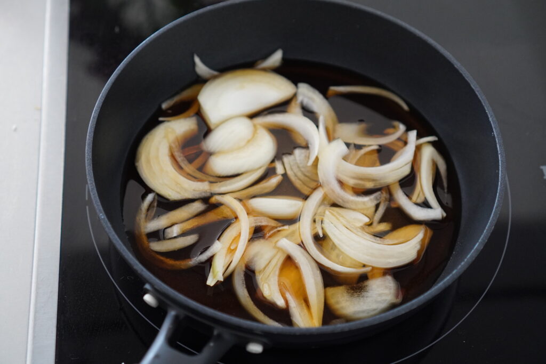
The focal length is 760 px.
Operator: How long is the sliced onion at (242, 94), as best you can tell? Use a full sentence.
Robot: The estimate for the length of the sliced onion at (242, 94) is 2.1 inches.
